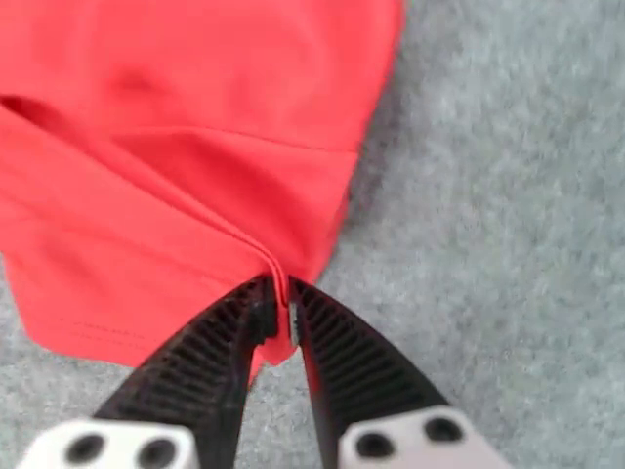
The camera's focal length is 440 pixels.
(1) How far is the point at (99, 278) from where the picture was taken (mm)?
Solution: 182
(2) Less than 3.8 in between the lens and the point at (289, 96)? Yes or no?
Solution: no
